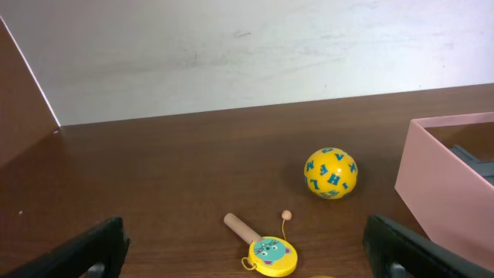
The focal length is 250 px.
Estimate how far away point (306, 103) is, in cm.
61.7
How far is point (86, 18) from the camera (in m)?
0.561
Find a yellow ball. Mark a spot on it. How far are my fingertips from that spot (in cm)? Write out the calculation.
Where the fingertips would meet: at (246, 228), depth ~ 9.5 cm
Yellow ball: at (329, 171), depth ~ 31.4 cm
Ahead = object depth - fingertip depth = 31.4 - 9.5 = 21.9 cm
Right of the fingertips ~ 10.3 cm
Down from the fingertips ~ 0.6 cm
Straight-line distance = sqrt(ahead**2 + right**2 + down**2) = sqrt(21.9**2 + 10.3**2 + 0.6**2) = 24.2 cm
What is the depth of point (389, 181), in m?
0.353
